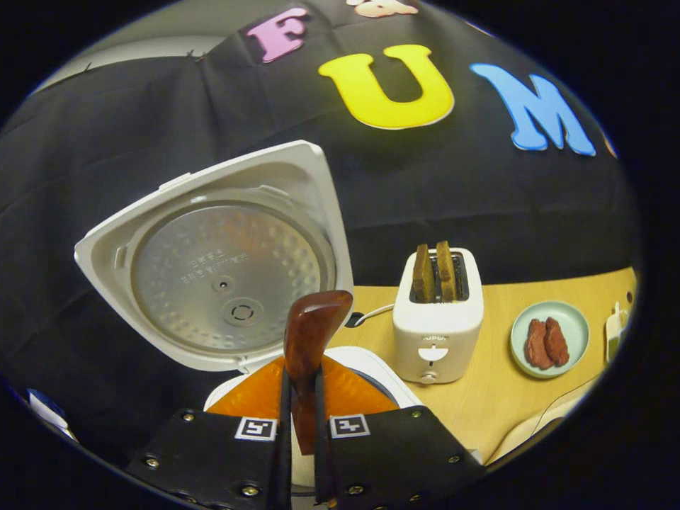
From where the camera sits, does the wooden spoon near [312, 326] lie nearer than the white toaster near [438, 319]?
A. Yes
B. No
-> A. Yes
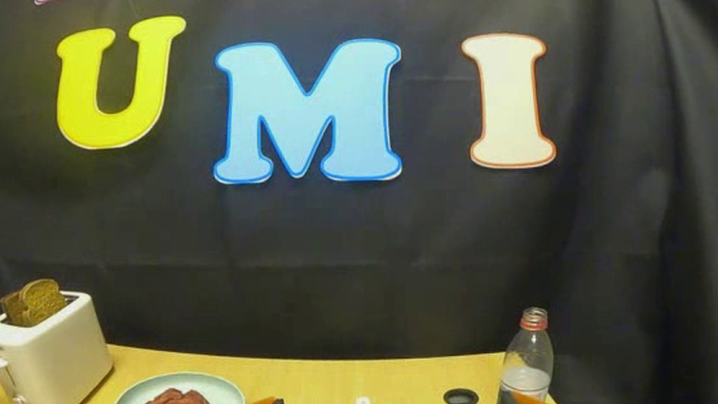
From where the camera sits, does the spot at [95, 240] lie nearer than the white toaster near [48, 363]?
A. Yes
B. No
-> B. No
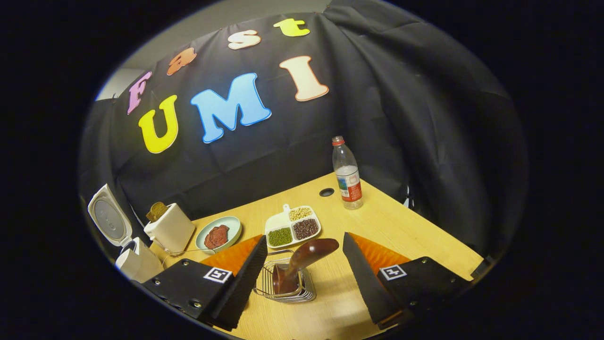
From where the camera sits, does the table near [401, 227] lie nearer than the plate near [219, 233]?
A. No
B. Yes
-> B. Yes
